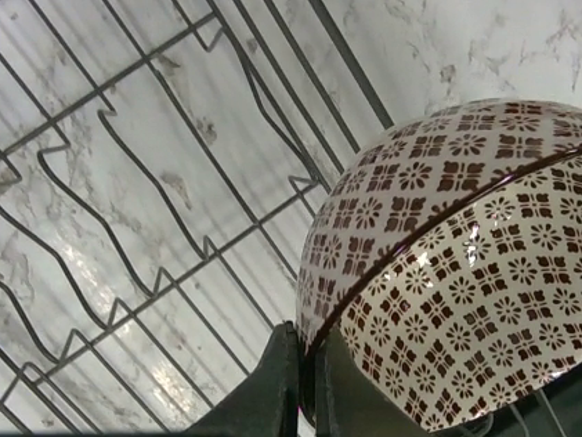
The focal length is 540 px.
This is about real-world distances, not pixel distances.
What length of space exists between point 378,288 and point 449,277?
0.089 feet

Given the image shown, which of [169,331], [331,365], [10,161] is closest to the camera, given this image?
[331,365]

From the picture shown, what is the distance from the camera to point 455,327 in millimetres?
189

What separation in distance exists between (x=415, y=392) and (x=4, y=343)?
0.851 feet

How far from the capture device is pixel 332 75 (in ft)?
1.124

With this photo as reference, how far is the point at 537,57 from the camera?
0.369 m

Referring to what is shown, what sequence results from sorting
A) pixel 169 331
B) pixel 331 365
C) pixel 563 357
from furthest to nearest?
pixel 169 331, pixel 563 357, pixel 331 365

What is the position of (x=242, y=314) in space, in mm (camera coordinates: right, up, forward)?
(-31, -63, 352)

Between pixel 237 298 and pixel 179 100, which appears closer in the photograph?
pixel 179 100

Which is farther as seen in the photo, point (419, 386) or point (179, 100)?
point (179, 100)

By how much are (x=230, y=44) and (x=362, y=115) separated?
91mm

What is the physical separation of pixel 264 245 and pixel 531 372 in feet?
0.658

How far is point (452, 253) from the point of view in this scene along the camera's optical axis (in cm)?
19.0

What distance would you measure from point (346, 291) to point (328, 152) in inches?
9.82

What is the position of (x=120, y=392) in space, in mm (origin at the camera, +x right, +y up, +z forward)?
(-109, -111, 343)

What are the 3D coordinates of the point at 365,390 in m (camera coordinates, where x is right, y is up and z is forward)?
(0.013, -0.030, 0.092)

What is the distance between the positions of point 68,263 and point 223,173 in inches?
4.19

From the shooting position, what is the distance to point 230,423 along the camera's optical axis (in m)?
0.078

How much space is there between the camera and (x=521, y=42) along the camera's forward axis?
1.198ft

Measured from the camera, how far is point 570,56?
1.227 ft

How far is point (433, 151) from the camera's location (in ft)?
0.379

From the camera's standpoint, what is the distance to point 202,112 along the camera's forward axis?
0.330m
